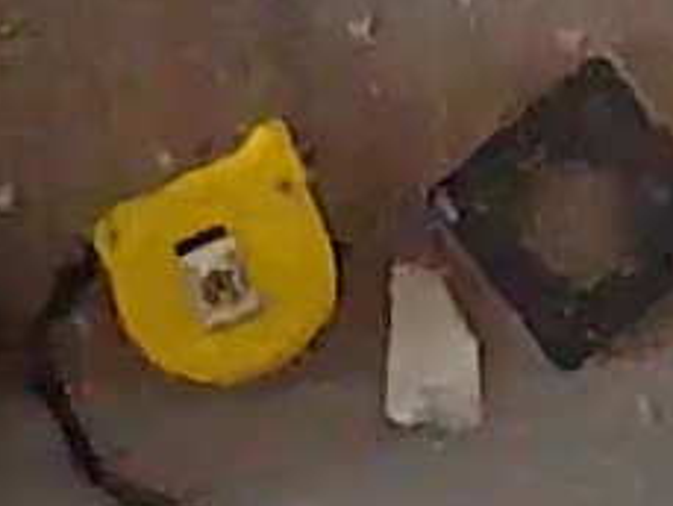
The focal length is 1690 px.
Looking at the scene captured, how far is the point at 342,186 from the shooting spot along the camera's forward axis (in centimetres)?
61.7

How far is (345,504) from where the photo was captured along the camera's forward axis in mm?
611

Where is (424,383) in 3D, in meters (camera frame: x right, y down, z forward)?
(0.032, 0.048, 0.615)

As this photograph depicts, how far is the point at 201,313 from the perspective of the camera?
581 mm

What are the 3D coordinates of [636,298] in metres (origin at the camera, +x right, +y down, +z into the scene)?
(0.108, 0.017, 0.613)

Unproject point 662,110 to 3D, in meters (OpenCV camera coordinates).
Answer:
(0.116, -0.050, 0.612)

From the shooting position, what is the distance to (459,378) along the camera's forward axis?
615 millimetres

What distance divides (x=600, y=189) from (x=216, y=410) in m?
0.160

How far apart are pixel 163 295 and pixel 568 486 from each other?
0.533 ft

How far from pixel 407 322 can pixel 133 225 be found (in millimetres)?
109

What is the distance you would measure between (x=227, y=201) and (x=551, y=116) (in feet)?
0.407

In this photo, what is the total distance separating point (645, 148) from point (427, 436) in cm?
12.9

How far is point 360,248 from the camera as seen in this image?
617 mm

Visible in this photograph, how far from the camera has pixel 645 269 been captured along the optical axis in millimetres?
612

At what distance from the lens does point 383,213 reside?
616 mm

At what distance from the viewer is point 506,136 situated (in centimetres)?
61.5

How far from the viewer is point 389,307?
0.617 m

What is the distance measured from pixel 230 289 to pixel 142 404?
0.190ft
